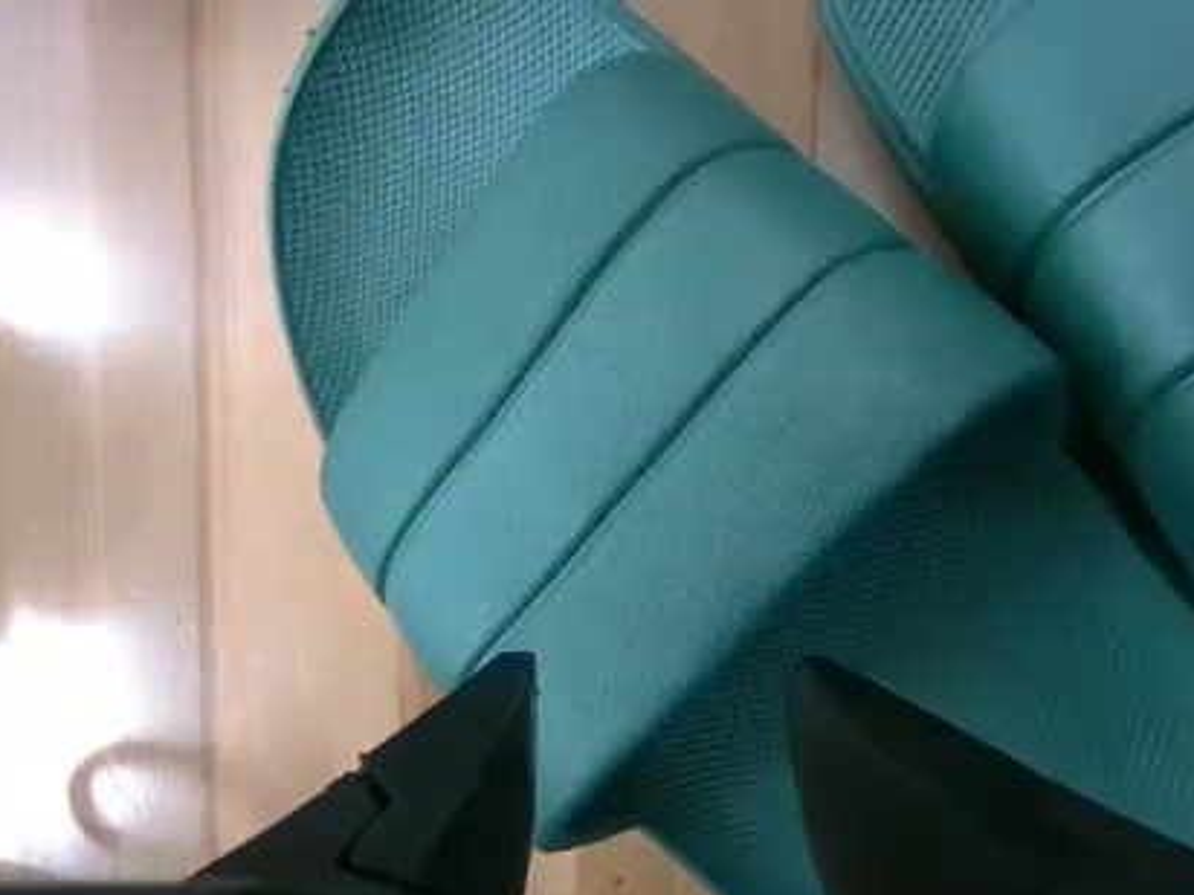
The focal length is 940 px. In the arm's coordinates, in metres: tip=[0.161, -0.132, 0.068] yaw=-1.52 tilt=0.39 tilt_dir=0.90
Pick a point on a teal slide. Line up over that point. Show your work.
Teal slide: pixel (702, 467)
Where the gripper would land: (702, 650)
Gap right in the image: about -0.001 m
Gap up in the image: about 0.026 m
Image right, in the arm's axes = (cos(yaw), sin(yaw)) = (cos(-1.52), sin(-1.52)) = (0.051, -0.999)
Image up, in the arm's axes = (-sin(yaw), cos(yaw)) = (0.999, 0.051)
Move = gap right * image right + gap up * image up = -0.001 * (0.051, -0.999) + 0.026 * (0.999, 0.051) = (0.026, 0.002) m
Goal = tip + move = (0.161, -0.132) + (0.026, 0.002) = (0.187, -0.130) m
Distance to move = sqrt(0.026^2 + 0.002^2) = 0.026 m
Lined up before moving (within 0.02 m)? 0.026 >= 0.02, so no
